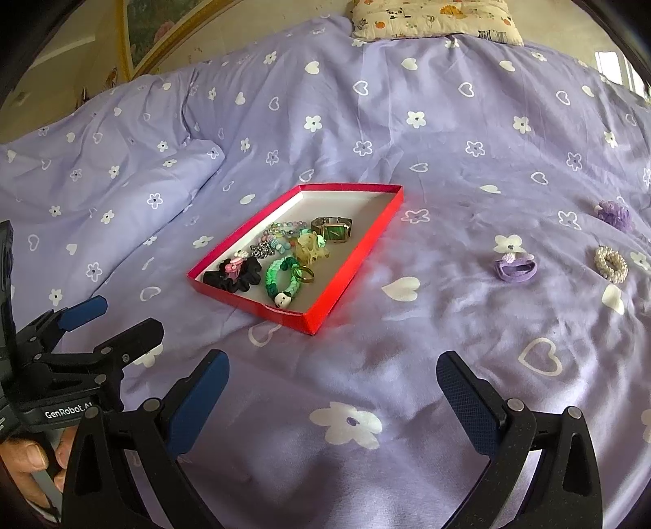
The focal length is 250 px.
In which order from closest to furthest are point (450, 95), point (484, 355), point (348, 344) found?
point (484, 355), point (348, 344), point (450, 95)

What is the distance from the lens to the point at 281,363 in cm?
19.6

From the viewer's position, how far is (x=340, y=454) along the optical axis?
9.8cm

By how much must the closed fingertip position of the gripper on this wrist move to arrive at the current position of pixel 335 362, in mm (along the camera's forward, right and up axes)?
(50, 2, -26)

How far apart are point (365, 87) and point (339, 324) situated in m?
0.52

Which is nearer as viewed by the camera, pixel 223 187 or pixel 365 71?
pixel 365 71

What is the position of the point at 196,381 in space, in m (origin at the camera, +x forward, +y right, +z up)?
(0.076, -0.049, -0.037)

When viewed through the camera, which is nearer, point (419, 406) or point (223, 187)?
point (419, 406)

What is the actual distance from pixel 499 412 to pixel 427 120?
1.833 ft

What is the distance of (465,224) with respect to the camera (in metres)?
0.29

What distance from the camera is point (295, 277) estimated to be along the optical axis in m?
0.27

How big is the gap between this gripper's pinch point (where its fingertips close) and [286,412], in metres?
0.05

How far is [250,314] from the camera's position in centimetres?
25.9

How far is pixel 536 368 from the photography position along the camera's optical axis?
12.2cm

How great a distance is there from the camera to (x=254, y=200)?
1.680 feet

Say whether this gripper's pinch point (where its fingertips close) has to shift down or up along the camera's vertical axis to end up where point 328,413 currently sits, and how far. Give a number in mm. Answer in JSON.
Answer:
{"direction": "down", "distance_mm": 39}

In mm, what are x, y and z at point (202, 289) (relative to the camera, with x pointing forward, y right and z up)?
(294, -167, -14)

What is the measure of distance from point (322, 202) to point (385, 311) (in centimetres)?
29.8

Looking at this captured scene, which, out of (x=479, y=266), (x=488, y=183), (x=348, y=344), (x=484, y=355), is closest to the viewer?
(x=484, y=355)

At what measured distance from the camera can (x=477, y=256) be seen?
23.9 centimetres

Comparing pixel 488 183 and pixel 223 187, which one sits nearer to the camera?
pixel 488 183

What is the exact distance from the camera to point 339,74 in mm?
434

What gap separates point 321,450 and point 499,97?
2.136 ft

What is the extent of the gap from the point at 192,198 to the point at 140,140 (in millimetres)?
360

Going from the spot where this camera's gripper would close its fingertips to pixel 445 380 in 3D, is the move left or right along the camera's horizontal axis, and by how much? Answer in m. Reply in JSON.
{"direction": "right", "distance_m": 0.049}

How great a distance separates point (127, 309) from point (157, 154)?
0.68 meters

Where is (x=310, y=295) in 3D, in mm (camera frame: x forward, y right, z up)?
(257, -21, -17)
